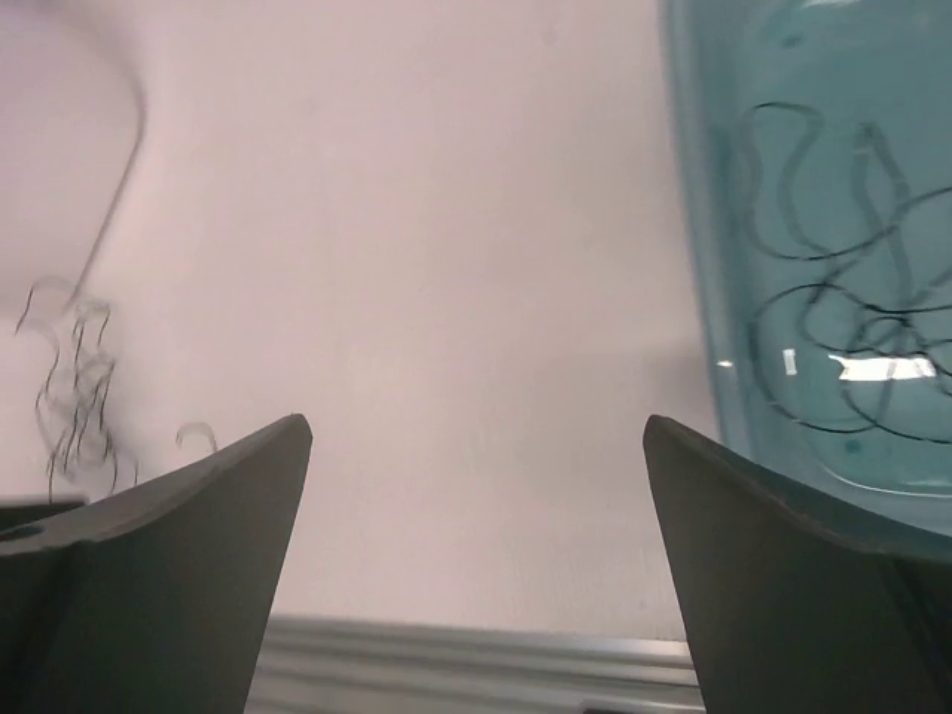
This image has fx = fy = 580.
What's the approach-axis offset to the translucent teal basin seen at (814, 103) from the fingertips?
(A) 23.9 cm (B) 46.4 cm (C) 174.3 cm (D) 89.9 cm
A
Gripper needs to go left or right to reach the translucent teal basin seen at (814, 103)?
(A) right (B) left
A
